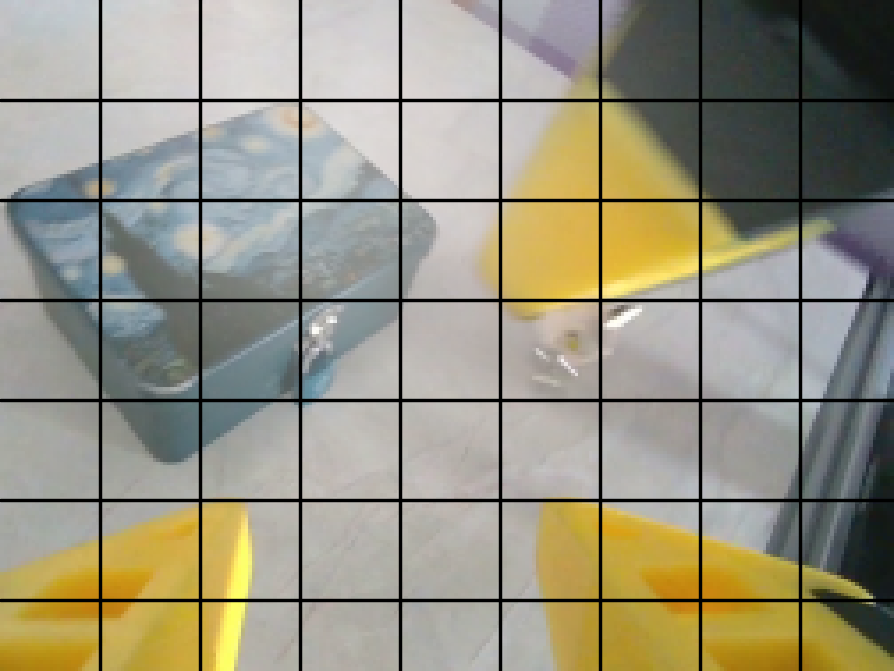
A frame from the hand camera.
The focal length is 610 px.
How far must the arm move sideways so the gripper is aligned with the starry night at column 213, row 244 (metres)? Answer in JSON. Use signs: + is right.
{"right_m": -0.081}
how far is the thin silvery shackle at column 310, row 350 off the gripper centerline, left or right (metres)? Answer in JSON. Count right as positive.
{"right_m": -0.038}
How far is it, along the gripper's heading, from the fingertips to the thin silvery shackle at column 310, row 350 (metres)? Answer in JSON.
{"value_m": 0.190}
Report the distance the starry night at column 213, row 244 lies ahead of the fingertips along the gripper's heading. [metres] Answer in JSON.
{"value_m": 0.197}
